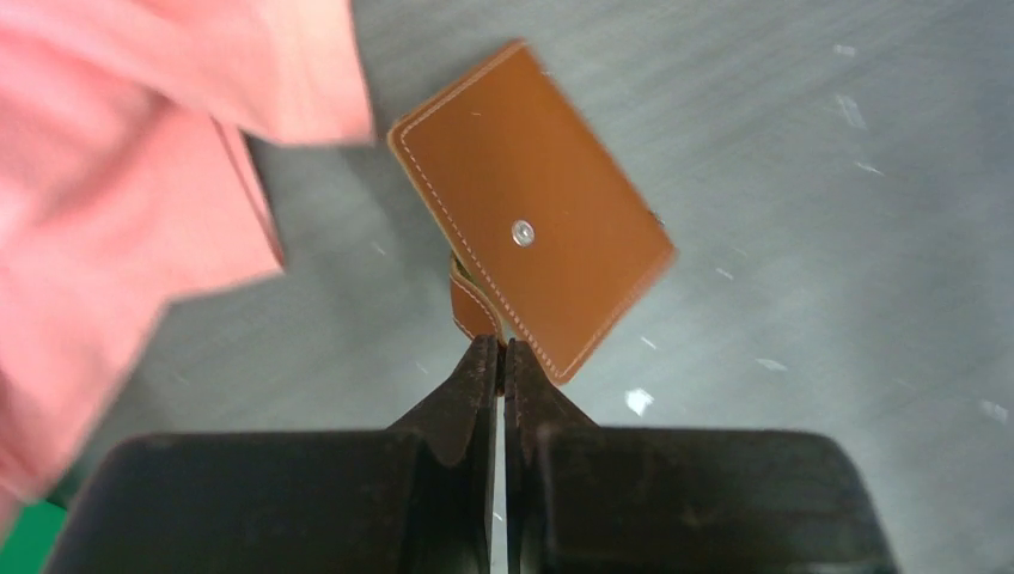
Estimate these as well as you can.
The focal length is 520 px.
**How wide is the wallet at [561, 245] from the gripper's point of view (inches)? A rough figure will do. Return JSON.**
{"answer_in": 4}

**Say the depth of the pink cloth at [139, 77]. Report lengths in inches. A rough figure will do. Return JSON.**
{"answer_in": 6}

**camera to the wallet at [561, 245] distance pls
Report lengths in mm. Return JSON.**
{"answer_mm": 181}

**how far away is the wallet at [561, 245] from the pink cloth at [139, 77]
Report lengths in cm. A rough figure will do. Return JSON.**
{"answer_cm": 14}

